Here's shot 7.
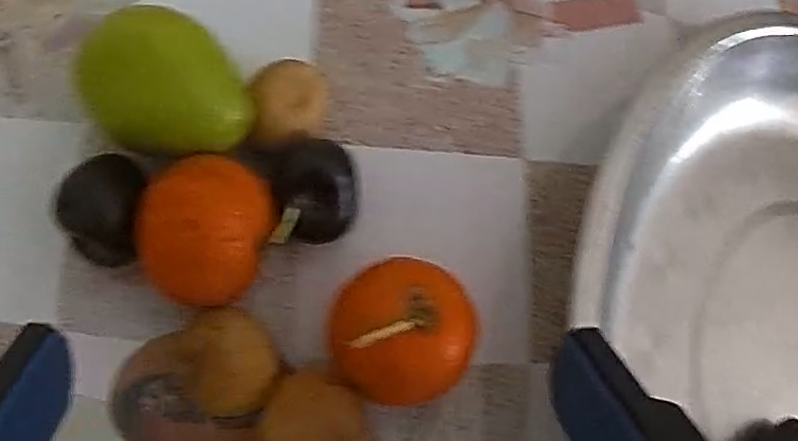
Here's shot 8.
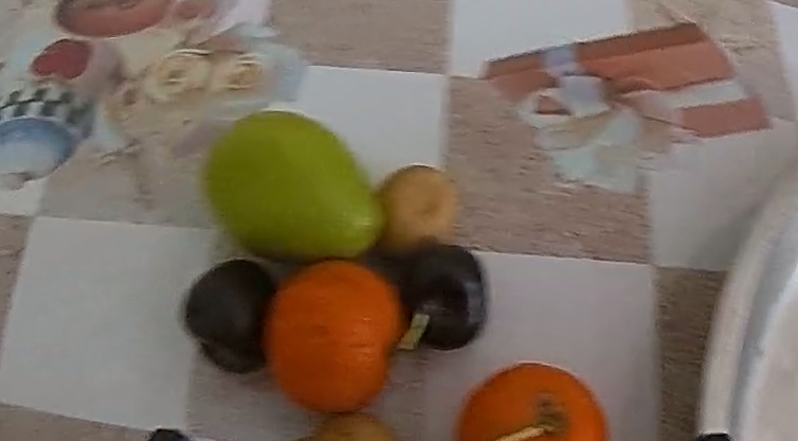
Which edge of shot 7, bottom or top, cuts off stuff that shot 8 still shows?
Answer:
top
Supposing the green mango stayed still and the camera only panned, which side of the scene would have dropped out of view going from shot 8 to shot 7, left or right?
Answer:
left
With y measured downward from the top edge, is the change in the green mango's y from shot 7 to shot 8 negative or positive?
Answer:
positive
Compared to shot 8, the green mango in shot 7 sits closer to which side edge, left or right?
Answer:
left
